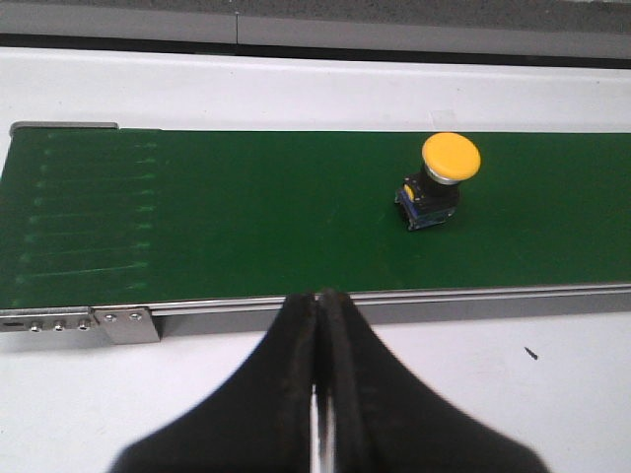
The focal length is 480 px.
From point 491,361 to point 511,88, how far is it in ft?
1.077

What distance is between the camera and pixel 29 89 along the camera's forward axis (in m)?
0.477

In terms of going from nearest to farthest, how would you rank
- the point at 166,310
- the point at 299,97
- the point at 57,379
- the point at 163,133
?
the point at 166,310, the point at 57,379, the point at 163,133, the point at 299,97

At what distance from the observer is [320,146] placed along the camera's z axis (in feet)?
1.319

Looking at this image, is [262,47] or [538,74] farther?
[538,74]

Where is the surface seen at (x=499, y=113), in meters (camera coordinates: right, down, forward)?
(0.204, -0.113, 0.543)

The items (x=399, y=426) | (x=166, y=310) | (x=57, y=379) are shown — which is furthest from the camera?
(x=57, y=379)

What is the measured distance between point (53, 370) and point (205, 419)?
0.342m

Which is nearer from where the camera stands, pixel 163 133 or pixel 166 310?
pixel 166 310

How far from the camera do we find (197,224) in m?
0.349

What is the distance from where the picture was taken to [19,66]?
49.0cm

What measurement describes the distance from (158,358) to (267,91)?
0.959 ft

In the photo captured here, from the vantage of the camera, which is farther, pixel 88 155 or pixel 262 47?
pixel 262 47

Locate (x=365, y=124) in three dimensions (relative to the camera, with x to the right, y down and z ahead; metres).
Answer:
(0.052, -0.095, 0.510)

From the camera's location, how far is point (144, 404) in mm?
346

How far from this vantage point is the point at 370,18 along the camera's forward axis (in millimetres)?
512

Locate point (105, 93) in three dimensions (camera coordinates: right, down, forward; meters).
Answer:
(-0.211, -0.121, 0.486)

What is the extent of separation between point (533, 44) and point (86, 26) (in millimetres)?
497

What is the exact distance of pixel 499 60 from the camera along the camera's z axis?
58.9 centimetres

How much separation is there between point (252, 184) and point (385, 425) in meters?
0.317

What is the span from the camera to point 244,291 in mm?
327

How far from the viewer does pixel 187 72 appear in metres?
0.516

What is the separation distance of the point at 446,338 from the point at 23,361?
322 mm
